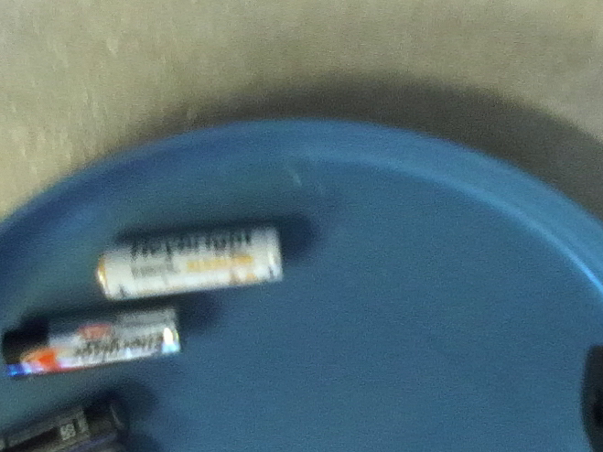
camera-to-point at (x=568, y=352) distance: 281 millimetres
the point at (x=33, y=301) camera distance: 270 millimetres
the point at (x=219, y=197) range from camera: 263 millimetres
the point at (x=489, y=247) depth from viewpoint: 270 millimetres
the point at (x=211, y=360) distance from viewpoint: 279 millimetres
